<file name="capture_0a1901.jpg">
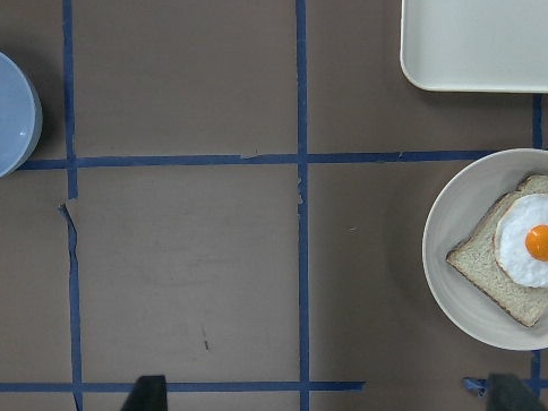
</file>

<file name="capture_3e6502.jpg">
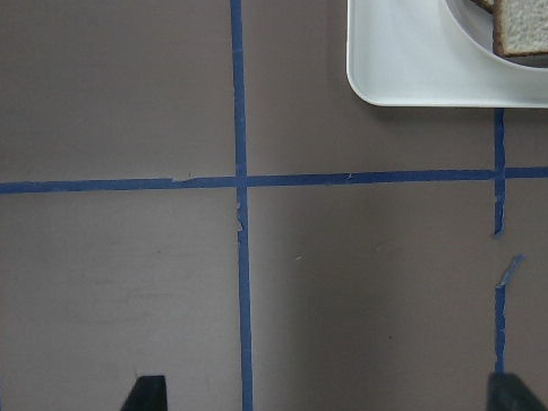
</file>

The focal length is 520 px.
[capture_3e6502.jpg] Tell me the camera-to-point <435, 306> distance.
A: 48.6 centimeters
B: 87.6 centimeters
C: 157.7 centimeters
A
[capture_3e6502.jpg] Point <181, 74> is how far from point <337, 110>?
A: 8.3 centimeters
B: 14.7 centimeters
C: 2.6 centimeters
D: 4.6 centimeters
B
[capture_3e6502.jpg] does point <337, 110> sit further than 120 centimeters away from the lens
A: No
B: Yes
A
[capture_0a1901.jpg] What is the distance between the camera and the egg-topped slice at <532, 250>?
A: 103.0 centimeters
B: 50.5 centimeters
B
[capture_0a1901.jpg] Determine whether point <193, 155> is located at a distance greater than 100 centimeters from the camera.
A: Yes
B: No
B
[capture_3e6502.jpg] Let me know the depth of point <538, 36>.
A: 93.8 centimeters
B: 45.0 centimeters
B
